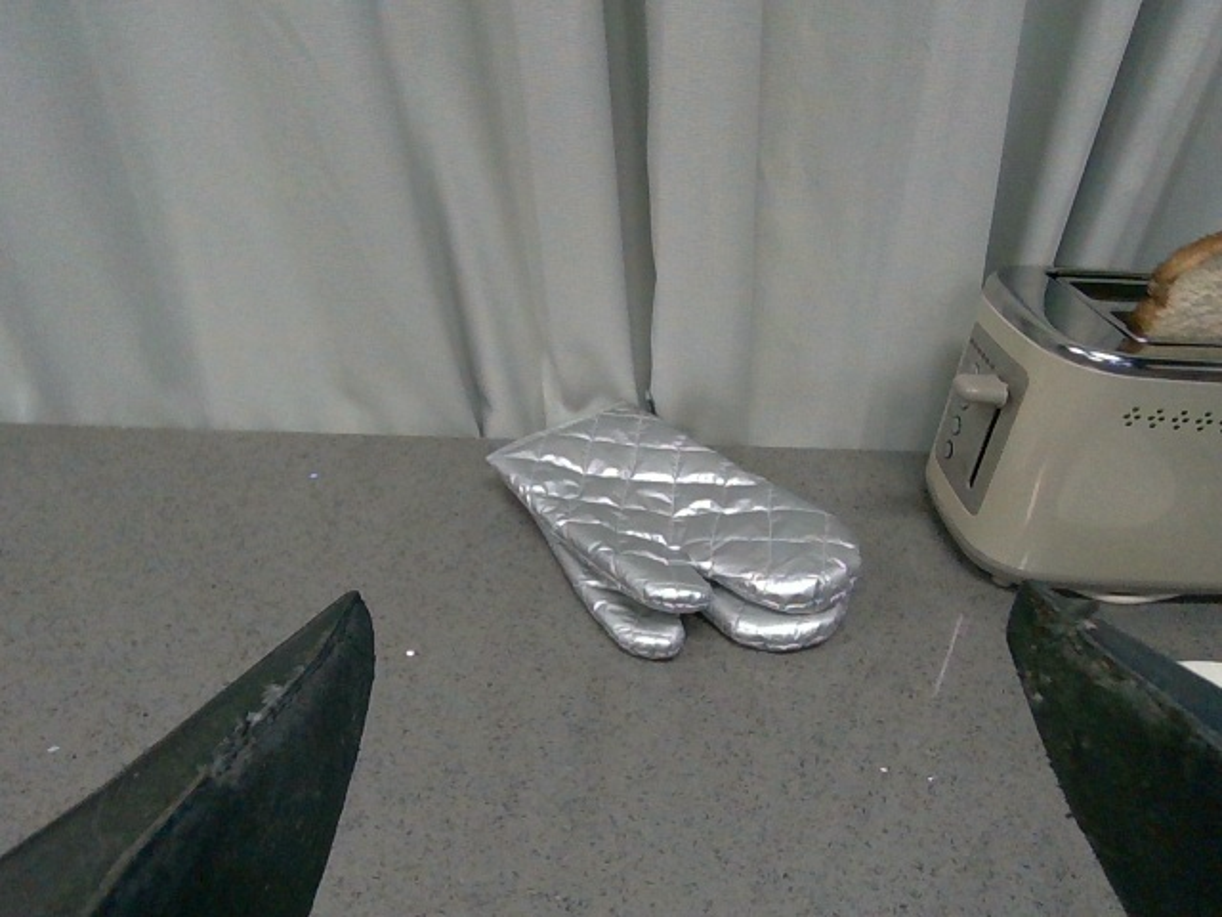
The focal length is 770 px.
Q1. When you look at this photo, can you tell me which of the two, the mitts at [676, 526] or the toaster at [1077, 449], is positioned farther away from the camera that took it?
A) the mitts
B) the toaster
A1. A

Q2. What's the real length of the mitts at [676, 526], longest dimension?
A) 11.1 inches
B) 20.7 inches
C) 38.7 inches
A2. A

